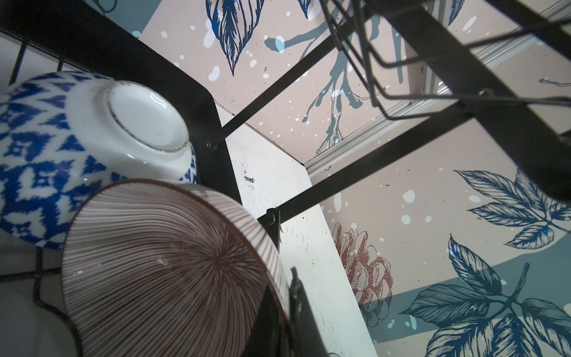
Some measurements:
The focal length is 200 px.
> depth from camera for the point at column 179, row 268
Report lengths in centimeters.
12.7 centimeters
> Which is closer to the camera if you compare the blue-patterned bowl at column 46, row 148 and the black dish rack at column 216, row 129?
the blue-patterned bowl
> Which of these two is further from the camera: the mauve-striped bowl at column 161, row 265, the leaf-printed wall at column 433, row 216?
the leaf-printed wall
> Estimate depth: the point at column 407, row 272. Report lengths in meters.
0.526 meters
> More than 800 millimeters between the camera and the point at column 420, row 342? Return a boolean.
false
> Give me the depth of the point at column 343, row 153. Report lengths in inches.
27.4 inches
